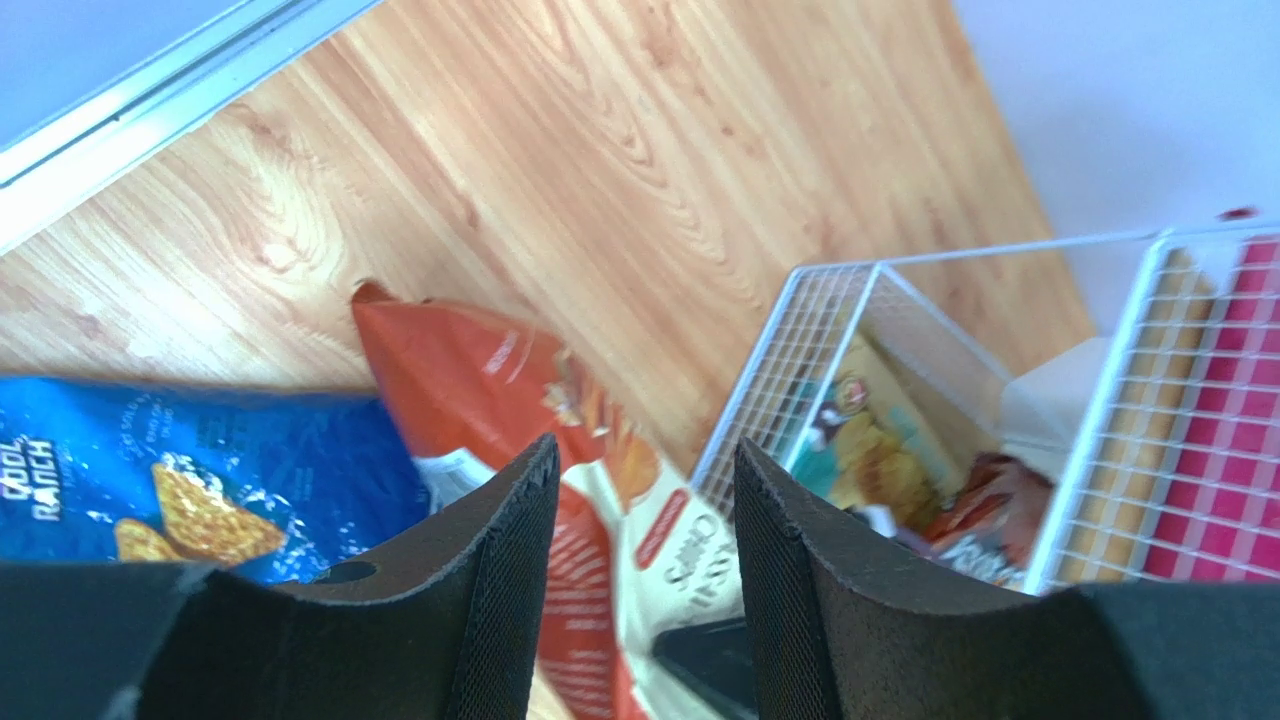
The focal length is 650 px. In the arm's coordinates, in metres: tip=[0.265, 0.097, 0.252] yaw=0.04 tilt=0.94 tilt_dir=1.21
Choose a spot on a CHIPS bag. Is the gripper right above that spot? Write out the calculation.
CHIPS bag: at (486, 386)
Going straight down, the gripper lands at: (489, 398)
Gap right in the picture ~ -0.001 m
Gap up in the picture ~ 0.005 m
Picture right, in the arm's axes = (cos(yaw), sin(yaw)) = (cos(0.04), sin(0.04)) = (0.999, 0.040)
Picture up, in the arm's axes = (-sin(yaw), cos(yaw)) = (-0.040, 0.999)
Move = gap right * picture right + gap up * picture up = -0.001 * (0.999, 0.040) + 0.005 * (-0.040, 0.999) = (-0.001, 0.005) m
Target = tip + move = (0.265, 0.097) + (-0.001, 0.005) = (0.264, 0.102) m
Length of the move = sqrt((-0.001)**2 + 0.005**2) = 0.005 m
Lined up (within 0.02 m)? 0.005 < 0.02, so yes
